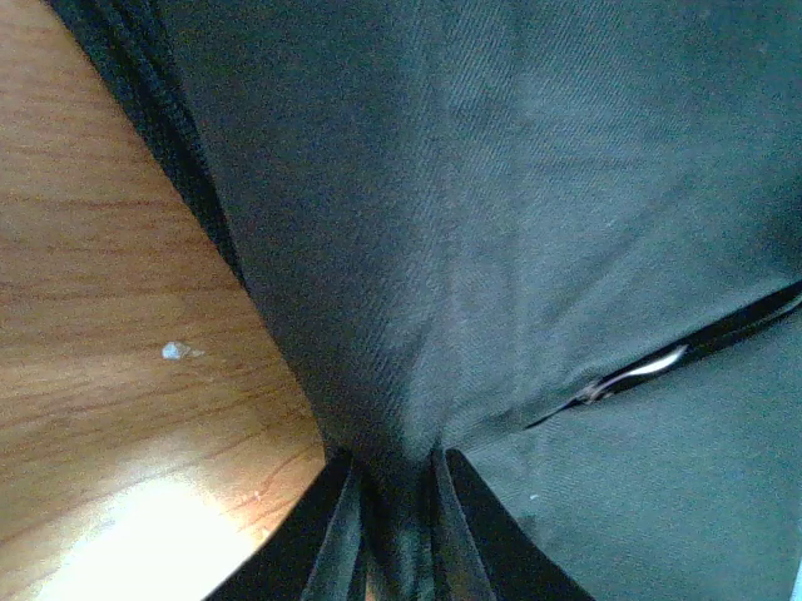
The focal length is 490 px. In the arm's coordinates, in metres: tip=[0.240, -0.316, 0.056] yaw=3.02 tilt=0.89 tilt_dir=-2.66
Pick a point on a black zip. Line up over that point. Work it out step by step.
Black zip: at (742, 324)
Where the gripper would land: (277, 438)
Offset right in the picture ≈ 0.178 m
Offset up in the picture ≈ 0.027 m
Picture right, in the arm's axes = (cos(yaw), sin(yaw)) = (cos(3.02), sin(3.02)) = (-0.993, 0.121)
Picture up, in the arm's axes = (-sin(yaw), cos(yaw)) = (-0.121, -0.993)
Move = offset right × picture right + offset up × picture up = 0.178 × (-0.993, 0.121) + 0.027 × (-0.121, -0.993) = (-0.180, -0.005) m
Target = tip + move = (0.240, -0.316) + (-0.180, -0.005) = (0.060, -0.321) m
Length of the move = √((-0.180)² + (-0.005)²) = 0.180 m
Lined up before the move (within 0.02 m)? 0.180 ≥ 0.02, so no
